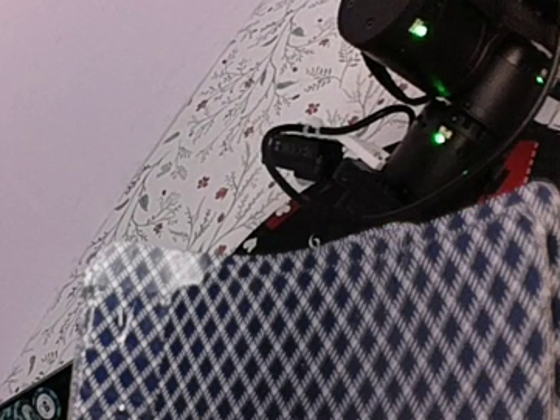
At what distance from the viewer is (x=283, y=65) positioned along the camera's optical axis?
1.982 feet

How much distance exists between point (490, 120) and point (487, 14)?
53mm

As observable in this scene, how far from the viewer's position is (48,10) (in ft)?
1.78

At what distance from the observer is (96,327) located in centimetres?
8.2

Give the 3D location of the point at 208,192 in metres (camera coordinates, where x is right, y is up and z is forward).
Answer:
(-0.075, 0.018, 0.549)

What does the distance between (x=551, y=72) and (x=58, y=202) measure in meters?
0.55

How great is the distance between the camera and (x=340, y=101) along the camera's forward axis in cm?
50.9

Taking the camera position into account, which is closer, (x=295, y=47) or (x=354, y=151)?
(x=354, y=151)

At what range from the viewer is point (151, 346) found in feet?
0.26

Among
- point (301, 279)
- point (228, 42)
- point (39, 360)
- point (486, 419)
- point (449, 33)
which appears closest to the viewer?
point (486, 419)

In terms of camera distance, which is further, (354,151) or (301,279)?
(354,151)

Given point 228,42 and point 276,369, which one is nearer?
point 276,369

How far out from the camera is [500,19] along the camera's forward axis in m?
0.23

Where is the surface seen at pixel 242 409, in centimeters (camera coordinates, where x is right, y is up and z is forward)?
(-0.5, -2.7, 6.8)

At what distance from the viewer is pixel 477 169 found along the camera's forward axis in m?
0.26

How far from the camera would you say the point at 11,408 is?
18.38 inches

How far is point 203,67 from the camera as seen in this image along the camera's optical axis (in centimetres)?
70.4

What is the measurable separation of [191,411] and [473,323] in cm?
4.2

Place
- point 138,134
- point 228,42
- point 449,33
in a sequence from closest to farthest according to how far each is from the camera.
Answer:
point 449,33
point 138,134
point 228,42

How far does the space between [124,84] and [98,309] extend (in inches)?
23.42

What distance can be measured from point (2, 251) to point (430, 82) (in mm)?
520

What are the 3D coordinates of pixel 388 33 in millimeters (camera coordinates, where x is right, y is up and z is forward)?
(48, 75, 217)

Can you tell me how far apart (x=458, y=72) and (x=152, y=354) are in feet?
0.67
